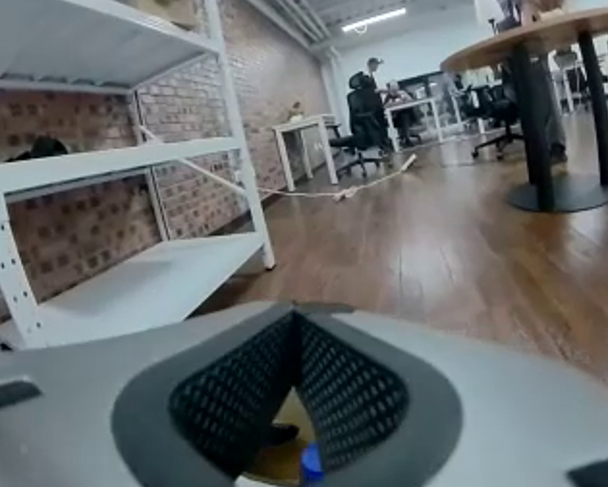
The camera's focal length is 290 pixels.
The surface at [464, 169] closer than the surface at [147, 252]? Write 1 for yes and 0 for no.
0

Estimate how far from the lens the surface at [51, 230] is. (in meters) No need to be exact.
0.9 meters.

What's the camera depth reading for the surface at [417, 41]? (in meters) No need to be exact.
4.3 meters.

If you measured straight from the surface at [51, 230] to the surface at [417, 41] with a ruler, what would you get? (in meters) No need to be exact.
5.8 meters.

